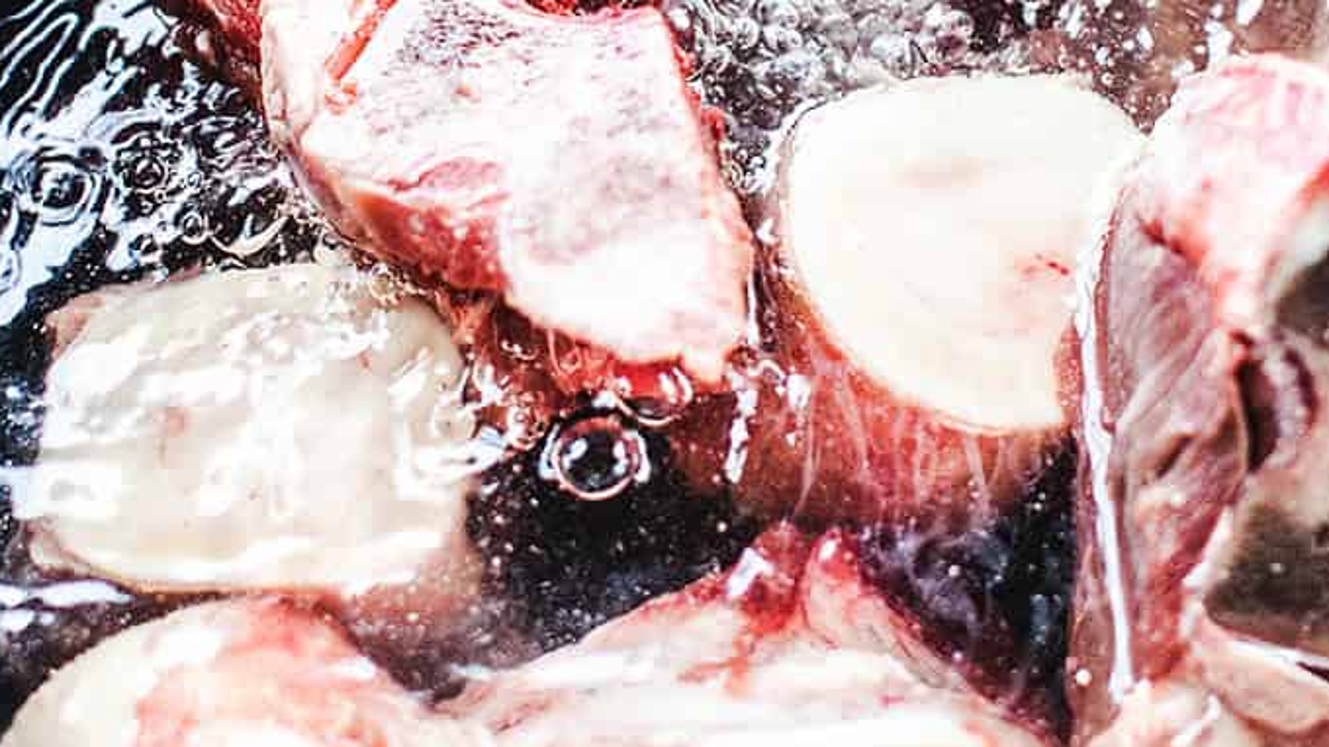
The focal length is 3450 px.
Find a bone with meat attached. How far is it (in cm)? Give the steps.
Pixel: (1247, 403)
Edge pixels: (1228, 704), (1277, 65)
Span in pixels = √((1277 - 1228)² + (704 - 65)²) = 641 px
Actual span ≈ 7.5 cm
Distance from the camera = focal length · actual span / span in pixels = 3450 · 7.5 / 641 = 40.4 cm
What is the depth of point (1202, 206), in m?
0.403
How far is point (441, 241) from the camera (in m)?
0.448
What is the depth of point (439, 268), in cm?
45.2
